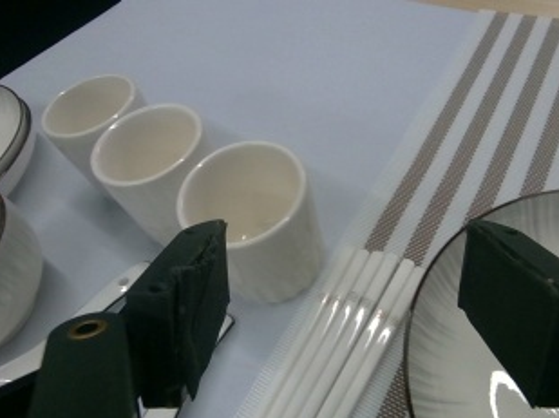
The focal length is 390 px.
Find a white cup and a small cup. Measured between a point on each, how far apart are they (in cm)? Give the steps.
White cup: pixel (246, 187), depth ~ 21.7 cm
Small cup: pixel (105, 96), depth ~ 27.1 cm
Offset across the image ~ 12.6 cm
Depth offset = 27.1 - 21.7 = 5.4 cm
Straight-line distance = sqrt(offset across the image**2 + depth offset**2) = sqrt(12.6**2 + 5.4**2) = 13.7 cm
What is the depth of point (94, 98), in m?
0.271
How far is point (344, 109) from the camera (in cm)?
30.8
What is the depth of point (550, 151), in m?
0.253
